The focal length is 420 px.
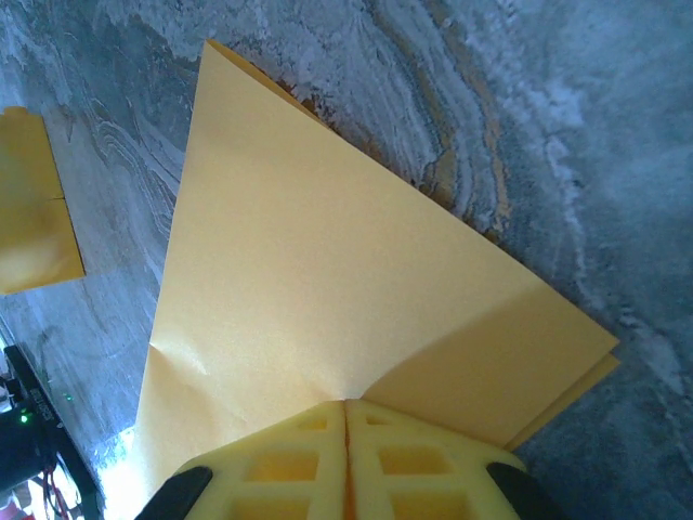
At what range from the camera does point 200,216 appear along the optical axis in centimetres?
11.0

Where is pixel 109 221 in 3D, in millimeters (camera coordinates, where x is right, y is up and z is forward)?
(-94, 15, 166)

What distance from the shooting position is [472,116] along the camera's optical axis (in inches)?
2.38

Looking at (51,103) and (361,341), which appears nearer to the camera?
(361,341)

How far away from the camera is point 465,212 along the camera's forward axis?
0.212ft

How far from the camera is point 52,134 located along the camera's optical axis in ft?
0.621

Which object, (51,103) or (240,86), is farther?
(51,103)

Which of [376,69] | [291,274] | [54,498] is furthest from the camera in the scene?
[54,498]

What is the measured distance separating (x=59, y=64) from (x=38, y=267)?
92 mm

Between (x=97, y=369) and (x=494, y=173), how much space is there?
0.803ft

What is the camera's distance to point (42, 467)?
1.163 ft

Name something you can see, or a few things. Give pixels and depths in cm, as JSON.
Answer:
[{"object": "sheet", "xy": [315, 249], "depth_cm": 8.6}]

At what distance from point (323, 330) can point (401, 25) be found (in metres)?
0.059

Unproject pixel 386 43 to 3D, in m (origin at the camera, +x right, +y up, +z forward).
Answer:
(0.006, 0.034, 0.067)

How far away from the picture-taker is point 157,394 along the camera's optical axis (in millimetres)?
159

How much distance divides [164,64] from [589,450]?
0.127 metres

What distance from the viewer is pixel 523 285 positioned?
0.199ft

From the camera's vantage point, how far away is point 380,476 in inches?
2.39
